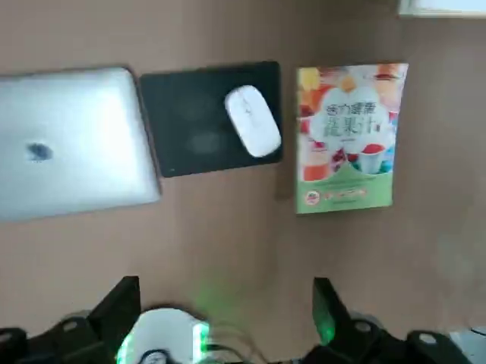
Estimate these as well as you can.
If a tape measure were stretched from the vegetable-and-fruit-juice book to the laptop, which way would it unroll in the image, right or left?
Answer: left
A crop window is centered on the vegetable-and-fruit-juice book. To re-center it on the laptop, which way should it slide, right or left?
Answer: left
